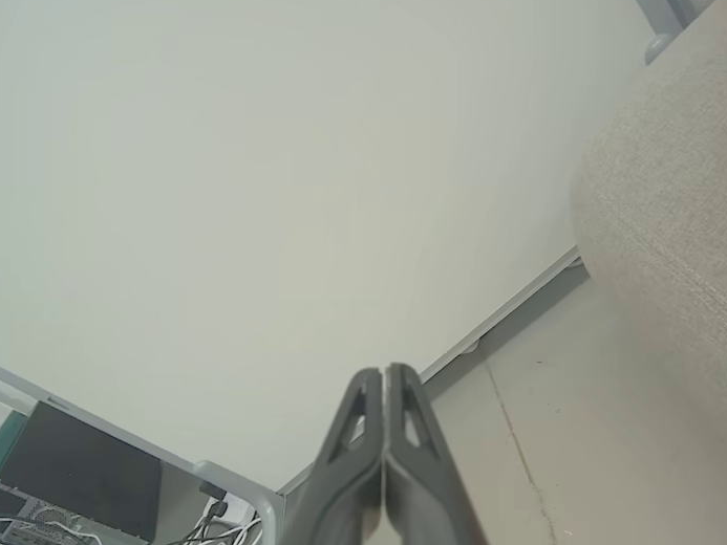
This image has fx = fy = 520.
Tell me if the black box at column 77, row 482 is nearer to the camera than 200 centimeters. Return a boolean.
true
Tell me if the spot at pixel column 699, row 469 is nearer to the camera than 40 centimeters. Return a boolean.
false
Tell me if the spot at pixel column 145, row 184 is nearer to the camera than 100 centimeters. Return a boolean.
true
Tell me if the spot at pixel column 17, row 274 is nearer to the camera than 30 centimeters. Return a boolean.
false
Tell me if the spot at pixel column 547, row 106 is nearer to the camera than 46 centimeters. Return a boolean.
false
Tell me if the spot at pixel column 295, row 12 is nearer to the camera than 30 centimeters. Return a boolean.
false
